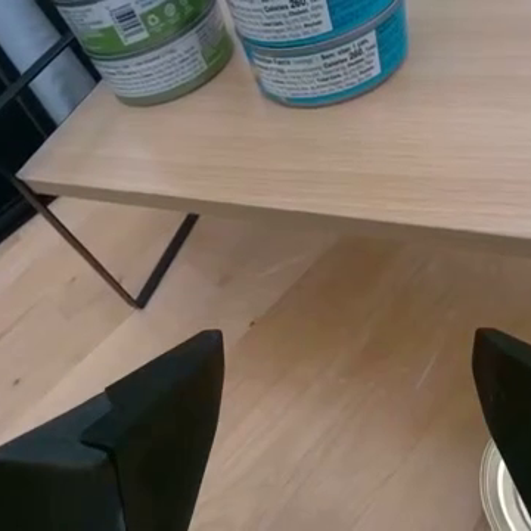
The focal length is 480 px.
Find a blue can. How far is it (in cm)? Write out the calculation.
Position in the image: (317, 74)
Edges: (257, 79), (406, 41)
Apparent size = sqrt((406 - 257)^2 + (79 - 41)^2) = 154 px
Actual size: about 7.5 cm
Distance from the camera = focal length * actual size / apparent size = 480 * 7.5 / 154 = 23.4 cm
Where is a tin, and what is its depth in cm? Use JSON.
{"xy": [151, 75], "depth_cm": 26.8}
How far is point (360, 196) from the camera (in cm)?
19.9
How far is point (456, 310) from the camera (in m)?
0.317
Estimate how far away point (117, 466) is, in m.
0.060
